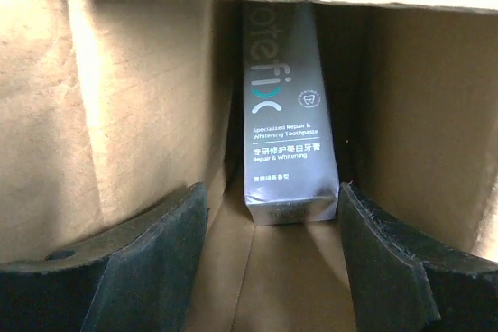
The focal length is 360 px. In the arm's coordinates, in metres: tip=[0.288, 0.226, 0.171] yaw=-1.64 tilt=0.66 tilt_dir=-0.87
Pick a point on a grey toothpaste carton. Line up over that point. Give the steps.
Grey toothpaste carton: pixel (282, 130)
Going straight down, the gripper lands at: (266, 185)
Gap right in the image ≈ 0.015 m
Gap up in the image ≈ 0.018 m
Image right, in the arm's axes = (cos(yaw), sin(yaw)) = (cos(-1.64), sin(-1.64)) = (-0.069, -0.998)
Image up, in the arm's axes = (-sin(yaw), cos(yaw)) = (0.998, -0.069)
Move = gap right × image right + gap up × image up = 0.015 × (-0.069, -0.998) + 0.018 × (0.998, -0.069) = (0.017, -0.016) m
New position = tip + move = (0.288, 0.226) + (0.017, -0.016) = (0.305, 0.210) m
Distance to move = √(0.017² + (-0.016)²) = 0.023 m
Lined up to begin with (within 0.02 m)? 0.023 ≥ 0.02, so no
